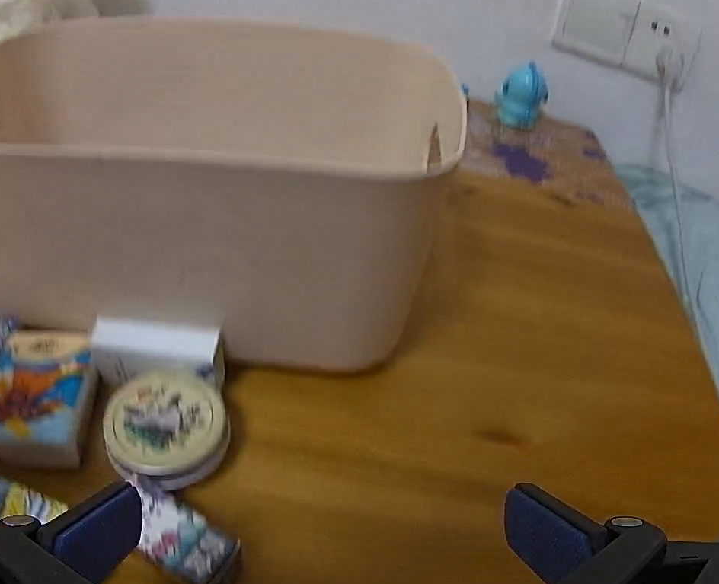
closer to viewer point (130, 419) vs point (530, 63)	Point (130, 419)
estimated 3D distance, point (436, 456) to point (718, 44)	613 millimeters
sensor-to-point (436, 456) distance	248 millimeters
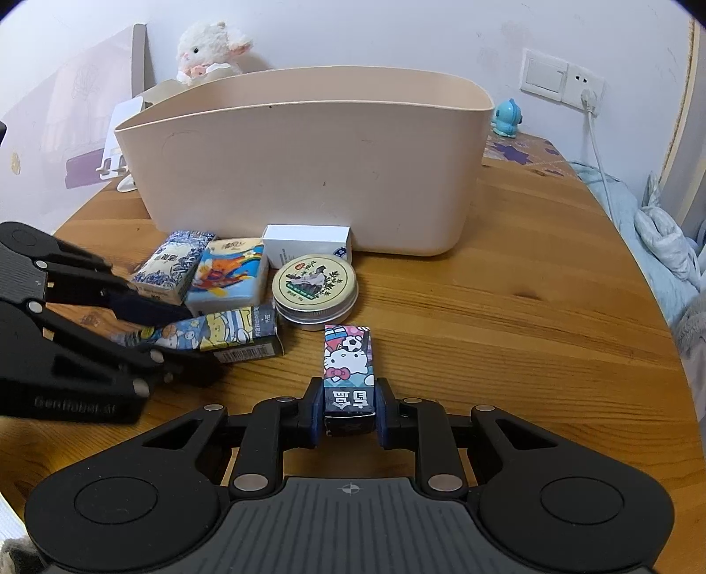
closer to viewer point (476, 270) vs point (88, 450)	Point (88, 450)
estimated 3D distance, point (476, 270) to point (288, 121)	169 millimeters
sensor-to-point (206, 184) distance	202 millimeters
